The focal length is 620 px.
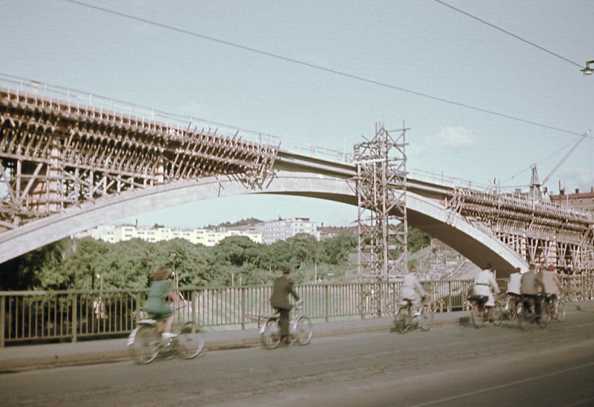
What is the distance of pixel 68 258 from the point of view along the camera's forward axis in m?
44.2

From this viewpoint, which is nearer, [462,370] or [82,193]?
[462,370]

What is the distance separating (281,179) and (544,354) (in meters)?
33.0

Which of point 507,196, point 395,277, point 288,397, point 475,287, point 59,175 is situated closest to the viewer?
point 288,397

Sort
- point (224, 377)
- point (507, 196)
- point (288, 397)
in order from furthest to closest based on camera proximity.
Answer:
point (507, 196) > point (224, 377) > point (288, 397)

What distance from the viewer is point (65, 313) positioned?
50.0 ft

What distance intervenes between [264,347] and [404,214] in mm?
37215

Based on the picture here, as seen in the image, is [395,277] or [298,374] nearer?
[298,374]

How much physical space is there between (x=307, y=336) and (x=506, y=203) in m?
51.8

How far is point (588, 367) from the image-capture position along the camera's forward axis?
10155mm

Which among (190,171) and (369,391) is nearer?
(369,391)

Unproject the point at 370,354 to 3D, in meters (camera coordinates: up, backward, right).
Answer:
(-2.95, -12.04, 1.43)

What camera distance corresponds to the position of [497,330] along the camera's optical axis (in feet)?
56.6

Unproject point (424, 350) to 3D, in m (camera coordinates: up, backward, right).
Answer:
(-3.04, -12.81, 2.65)

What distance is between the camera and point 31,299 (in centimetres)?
1357

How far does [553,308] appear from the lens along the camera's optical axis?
64.2ft

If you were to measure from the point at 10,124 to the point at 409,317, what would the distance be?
20.2 m

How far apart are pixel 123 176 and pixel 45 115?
21.4 feet

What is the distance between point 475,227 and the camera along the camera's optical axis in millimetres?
59515

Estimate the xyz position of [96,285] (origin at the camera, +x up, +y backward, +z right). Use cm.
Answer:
(-719, -5379, -1755)

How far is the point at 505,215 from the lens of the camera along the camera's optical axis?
206 ft

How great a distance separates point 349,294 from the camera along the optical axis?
21.3 meters

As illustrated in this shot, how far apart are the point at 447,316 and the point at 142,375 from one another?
47.7 ft
